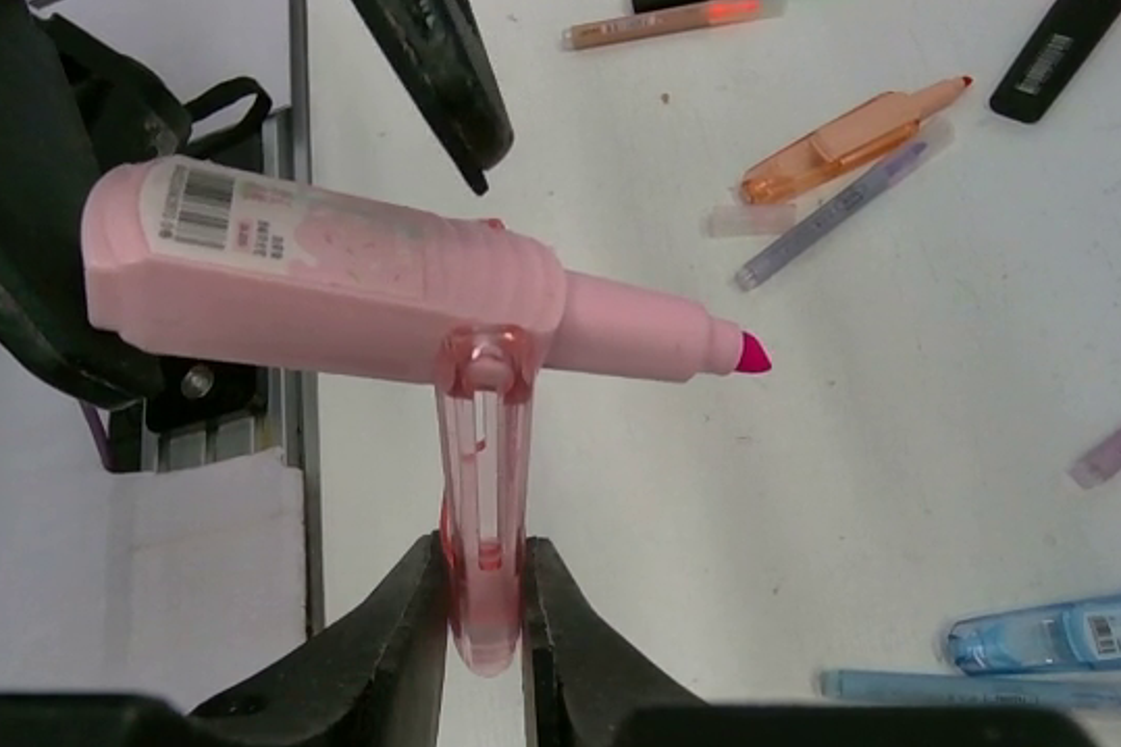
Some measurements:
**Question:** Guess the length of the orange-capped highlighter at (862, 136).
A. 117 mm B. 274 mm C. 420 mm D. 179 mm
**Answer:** A

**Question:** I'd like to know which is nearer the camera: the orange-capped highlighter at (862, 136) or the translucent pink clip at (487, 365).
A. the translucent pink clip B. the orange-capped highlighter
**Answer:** A

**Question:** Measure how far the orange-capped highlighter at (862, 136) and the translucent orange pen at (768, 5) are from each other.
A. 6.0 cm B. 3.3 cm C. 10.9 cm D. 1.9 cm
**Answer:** C

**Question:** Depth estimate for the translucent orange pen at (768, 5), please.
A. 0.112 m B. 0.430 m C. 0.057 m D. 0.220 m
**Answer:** B

